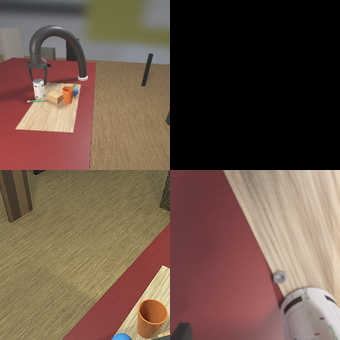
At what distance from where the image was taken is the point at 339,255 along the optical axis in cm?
17.6

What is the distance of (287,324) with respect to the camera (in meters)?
0.171

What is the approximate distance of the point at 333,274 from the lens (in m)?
0.186

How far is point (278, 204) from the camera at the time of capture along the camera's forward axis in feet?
0.501

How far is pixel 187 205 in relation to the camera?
0.157m

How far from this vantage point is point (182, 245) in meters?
0.176

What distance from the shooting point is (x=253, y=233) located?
0.168m
